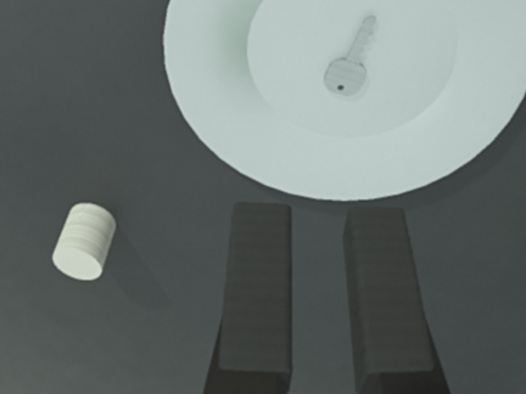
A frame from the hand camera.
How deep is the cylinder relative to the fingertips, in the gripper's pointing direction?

around 174mm

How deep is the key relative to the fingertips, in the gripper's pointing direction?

around 197mm

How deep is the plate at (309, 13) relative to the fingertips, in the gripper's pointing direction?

around 201mm

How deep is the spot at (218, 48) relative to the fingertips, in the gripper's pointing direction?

around 197mm

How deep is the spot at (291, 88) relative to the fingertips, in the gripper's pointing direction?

around 202mm

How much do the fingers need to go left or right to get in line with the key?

33mm right

